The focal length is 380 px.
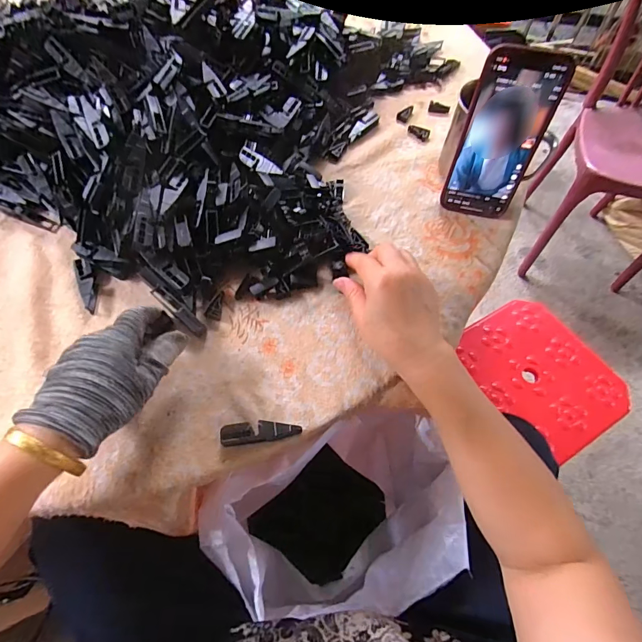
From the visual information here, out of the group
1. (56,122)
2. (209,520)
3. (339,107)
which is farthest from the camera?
(339,107)

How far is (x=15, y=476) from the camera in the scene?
0.236m

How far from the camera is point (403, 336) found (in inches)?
12.34

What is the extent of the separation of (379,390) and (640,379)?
103.8cm

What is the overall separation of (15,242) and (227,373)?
0.933 feet

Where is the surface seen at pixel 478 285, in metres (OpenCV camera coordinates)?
(0.163, -0.037, 0.393)

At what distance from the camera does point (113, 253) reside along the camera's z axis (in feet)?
1.254

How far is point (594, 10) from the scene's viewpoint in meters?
1.412

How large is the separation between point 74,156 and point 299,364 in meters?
0.316

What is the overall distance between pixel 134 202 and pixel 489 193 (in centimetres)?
37.6

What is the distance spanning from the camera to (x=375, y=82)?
53.3 cm

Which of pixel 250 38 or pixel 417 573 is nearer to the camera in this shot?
pixel 417 573

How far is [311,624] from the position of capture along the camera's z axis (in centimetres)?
33.0

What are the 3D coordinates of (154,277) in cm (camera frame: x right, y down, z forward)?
(-16.4, -4.3, 37.3)

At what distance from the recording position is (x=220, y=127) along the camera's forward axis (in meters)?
0.415

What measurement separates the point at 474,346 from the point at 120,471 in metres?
0.598

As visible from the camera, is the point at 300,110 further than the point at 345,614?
Yes

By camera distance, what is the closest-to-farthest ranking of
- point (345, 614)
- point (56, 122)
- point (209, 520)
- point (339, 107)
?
1. point (345, 614)
2. point (56, 122)
3. point (209, 520)
4. point (339, 107)

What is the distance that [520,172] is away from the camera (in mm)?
396

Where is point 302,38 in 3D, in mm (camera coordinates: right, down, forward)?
(-23, -347, 466)

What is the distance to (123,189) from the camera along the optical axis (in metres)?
0.381

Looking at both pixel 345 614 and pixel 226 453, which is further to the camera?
pixel 345 614

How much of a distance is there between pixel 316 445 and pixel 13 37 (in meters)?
0.584
